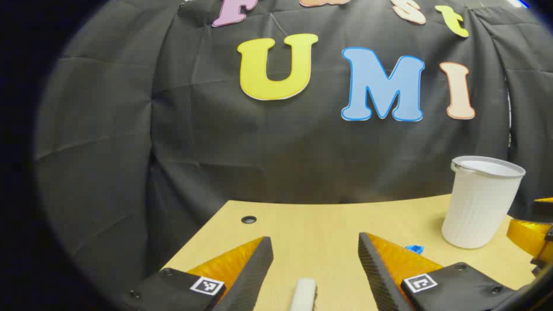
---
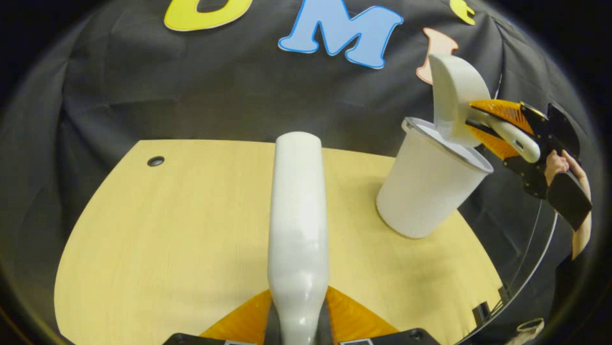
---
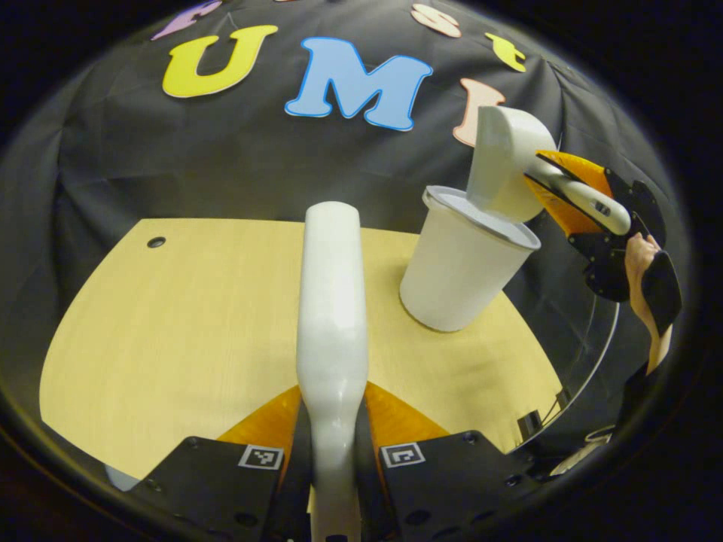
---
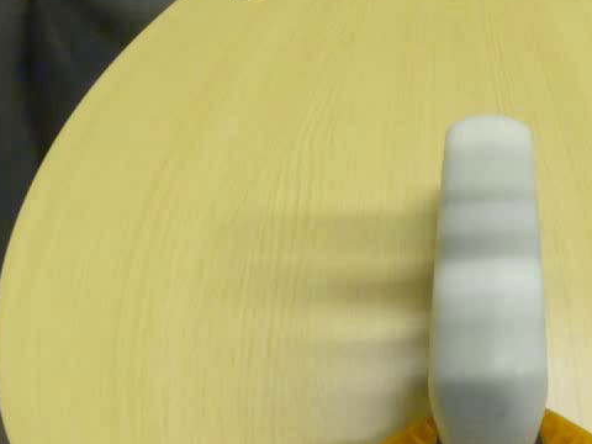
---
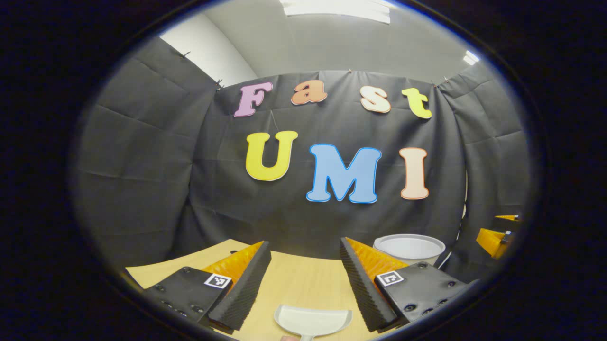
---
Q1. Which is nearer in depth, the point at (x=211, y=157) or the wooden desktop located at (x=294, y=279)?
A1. wooden desktop located at (x=294, y=279)

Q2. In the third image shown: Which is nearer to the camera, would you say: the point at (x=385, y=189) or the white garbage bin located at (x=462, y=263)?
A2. white garbage bin located at (x=462, y=263)

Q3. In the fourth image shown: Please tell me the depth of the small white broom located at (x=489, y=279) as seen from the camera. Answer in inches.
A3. 4.0

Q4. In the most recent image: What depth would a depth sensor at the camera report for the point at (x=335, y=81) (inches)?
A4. 36.5

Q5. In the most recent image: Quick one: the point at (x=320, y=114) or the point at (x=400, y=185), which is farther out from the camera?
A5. point at (x=320, y=114)

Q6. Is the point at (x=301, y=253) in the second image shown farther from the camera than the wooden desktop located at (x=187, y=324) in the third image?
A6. No.

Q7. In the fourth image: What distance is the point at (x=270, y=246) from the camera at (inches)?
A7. 8.8

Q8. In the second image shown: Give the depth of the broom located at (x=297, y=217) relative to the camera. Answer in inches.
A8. 4.4

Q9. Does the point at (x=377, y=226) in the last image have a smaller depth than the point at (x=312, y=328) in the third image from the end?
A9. No.

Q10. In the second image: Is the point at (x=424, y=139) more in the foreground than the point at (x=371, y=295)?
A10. No.

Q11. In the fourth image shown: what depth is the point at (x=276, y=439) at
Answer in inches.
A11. 6.7

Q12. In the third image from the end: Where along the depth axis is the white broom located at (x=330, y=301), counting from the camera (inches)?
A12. 4.5

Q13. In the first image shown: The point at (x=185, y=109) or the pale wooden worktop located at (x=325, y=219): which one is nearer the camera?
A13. pale wooden worktop located at (x=325, y=219)

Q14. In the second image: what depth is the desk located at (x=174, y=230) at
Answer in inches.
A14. 11.4

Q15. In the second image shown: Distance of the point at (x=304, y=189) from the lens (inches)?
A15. 4.9

